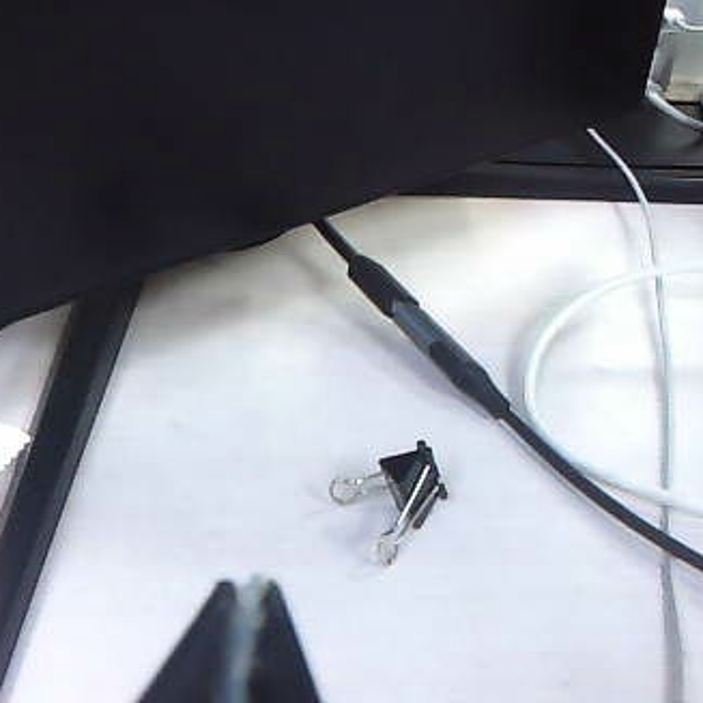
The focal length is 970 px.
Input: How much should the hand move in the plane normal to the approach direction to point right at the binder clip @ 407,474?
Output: Right: 2.6 cm / down: 13.5 cm
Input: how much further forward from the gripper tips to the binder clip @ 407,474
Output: 16.3 cm
